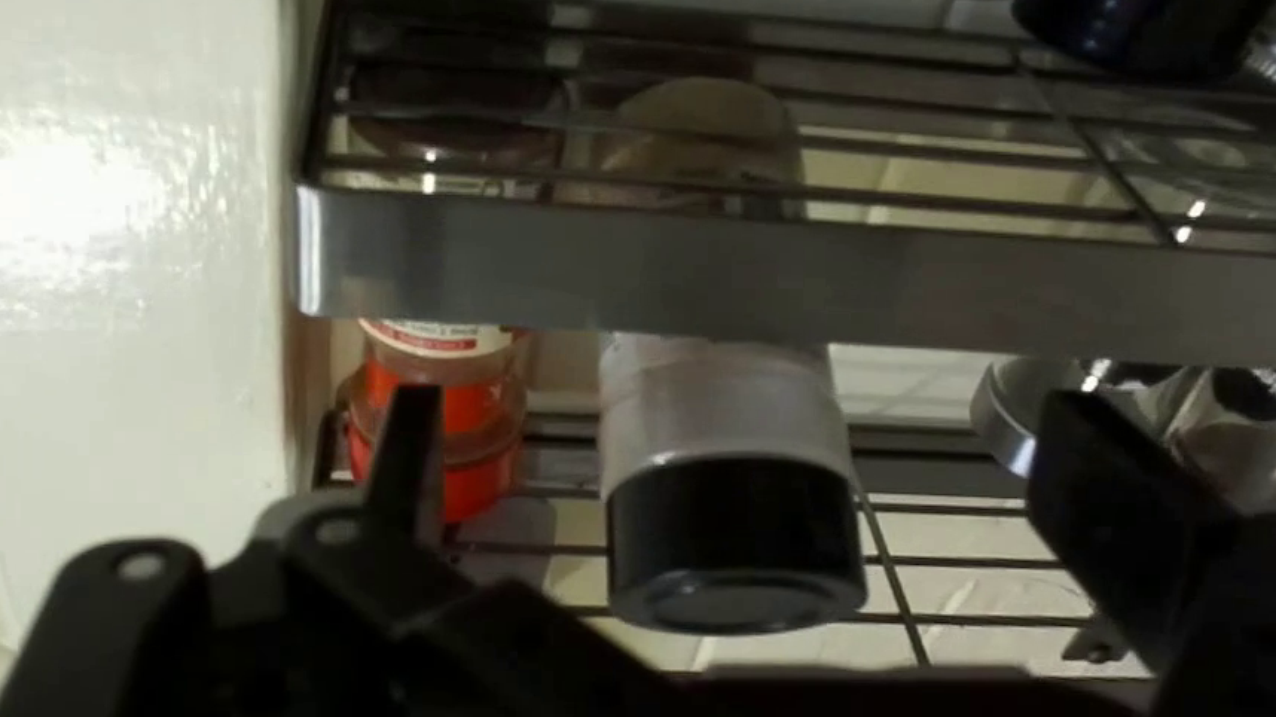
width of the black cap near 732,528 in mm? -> 41 millimetres.
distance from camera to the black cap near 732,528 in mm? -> 174 millimetres.
